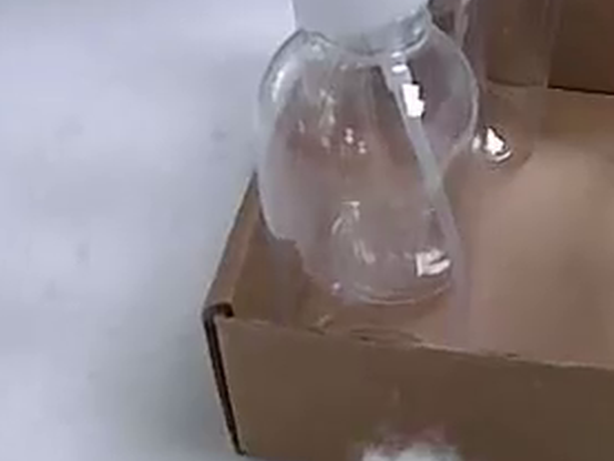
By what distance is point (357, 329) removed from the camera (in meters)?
0.205

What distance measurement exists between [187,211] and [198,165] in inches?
0.80

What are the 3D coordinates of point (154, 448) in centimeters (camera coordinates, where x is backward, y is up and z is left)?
(-23.3, -5.1, 3.6)

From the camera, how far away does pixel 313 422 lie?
0.717 ft

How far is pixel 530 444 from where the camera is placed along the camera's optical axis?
208mm

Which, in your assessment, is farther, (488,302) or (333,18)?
(488,302)

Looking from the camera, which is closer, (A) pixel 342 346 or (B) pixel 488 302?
(A) pixel 342 346

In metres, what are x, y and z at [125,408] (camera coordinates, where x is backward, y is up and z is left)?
(-0.242, -0.043, 0.044)

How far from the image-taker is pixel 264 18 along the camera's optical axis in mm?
363

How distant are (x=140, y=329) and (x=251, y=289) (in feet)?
0.191

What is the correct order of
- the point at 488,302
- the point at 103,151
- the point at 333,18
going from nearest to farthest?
the point at 333,18, the point at 488,302, the point at 103,151

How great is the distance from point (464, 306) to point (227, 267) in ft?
0.243

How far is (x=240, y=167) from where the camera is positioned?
0.306 metres

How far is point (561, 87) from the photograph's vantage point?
32.6 cm

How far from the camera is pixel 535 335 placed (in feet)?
0.823

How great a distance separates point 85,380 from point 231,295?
0.065 meters

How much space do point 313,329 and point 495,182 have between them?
0.110m

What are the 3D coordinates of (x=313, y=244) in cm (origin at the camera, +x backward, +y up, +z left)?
(-19.7, -0.3, -0.1)

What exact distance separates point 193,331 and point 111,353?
0.021 metres

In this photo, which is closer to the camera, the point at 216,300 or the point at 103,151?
the point at 216,300

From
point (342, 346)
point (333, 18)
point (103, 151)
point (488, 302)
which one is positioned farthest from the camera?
point (103, 151)

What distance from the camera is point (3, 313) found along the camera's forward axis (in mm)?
266

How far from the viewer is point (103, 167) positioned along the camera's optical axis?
30.8cm
